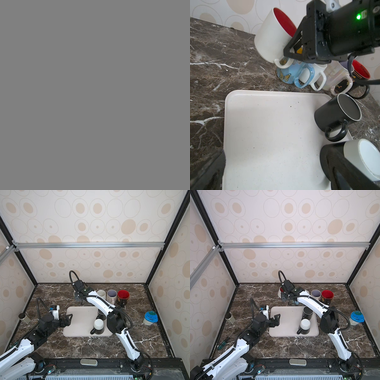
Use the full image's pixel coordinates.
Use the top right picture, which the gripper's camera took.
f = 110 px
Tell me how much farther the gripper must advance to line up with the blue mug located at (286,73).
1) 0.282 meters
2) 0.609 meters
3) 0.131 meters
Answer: 1) 0.282 meters
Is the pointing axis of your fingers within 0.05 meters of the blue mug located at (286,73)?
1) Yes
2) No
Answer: 1) Yes
